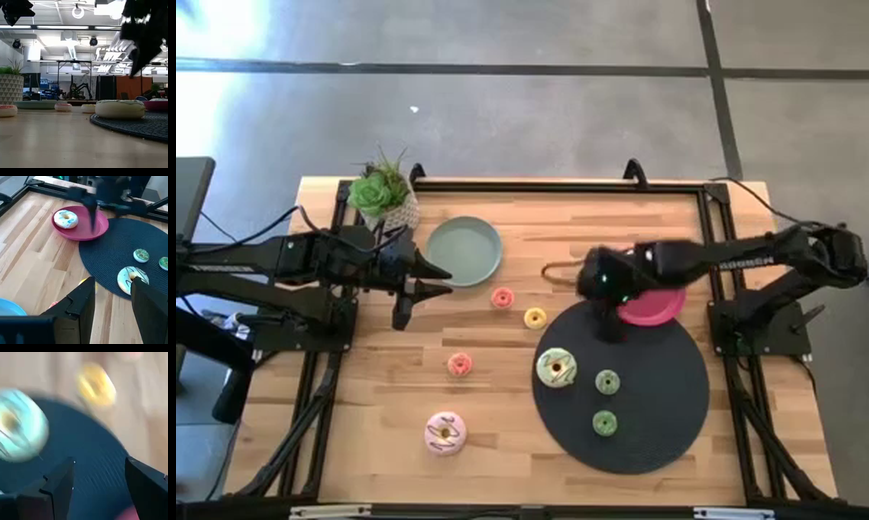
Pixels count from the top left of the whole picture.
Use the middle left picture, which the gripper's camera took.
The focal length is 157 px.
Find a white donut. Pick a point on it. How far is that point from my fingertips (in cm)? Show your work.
Where the fingertips would meet: pixel (116, 285), depth ~ 11.0 cm
White donut: pixel (65, 219), depth ~ 52.7 cm
Forward = object depth - fingertip depth = 52.7 - 11.0 = 41.7 cm
Right of the fingertips ~ -13.0 cm
Down from the fingertips ~ -15.0 cm
Straight-line distance = sqrt(forward**2 + right**2 + down**2) = sqrt(41.7**2 + (-13.0)**2 + (-15.0)**2) = 46.2 cm
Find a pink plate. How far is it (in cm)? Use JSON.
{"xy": [100, 230], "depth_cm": 55.9}
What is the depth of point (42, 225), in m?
0.534
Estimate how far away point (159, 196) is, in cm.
296.2
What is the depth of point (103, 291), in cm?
40.1
